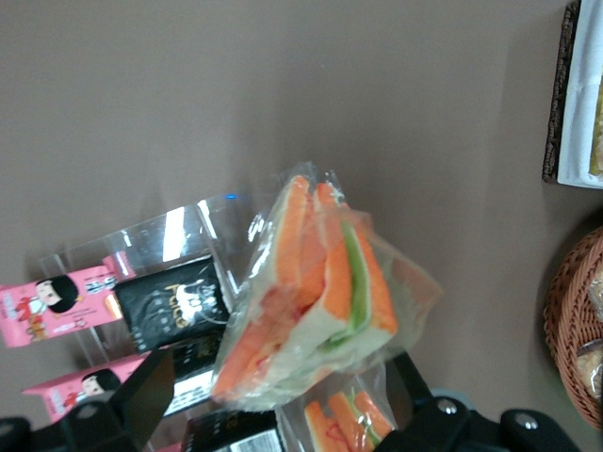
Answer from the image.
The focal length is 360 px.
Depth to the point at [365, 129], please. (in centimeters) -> 38.5 cm
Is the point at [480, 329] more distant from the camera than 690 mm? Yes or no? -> no
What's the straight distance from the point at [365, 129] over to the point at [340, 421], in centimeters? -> 27.9 cm
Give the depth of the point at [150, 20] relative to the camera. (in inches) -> 13.5 in
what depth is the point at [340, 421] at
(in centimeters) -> 22.8 cm
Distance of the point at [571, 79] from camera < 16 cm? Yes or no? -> no
